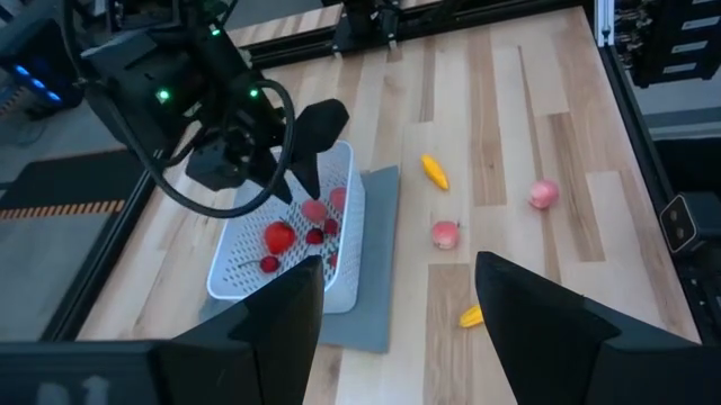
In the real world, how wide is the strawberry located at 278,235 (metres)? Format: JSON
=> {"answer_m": 0.038}
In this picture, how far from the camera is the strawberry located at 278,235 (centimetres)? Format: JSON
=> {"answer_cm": 45.8}
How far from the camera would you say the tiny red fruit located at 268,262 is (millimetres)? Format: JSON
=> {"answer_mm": 452}
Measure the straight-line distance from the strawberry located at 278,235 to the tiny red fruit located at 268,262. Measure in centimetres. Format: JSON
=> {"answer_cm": 3.5}
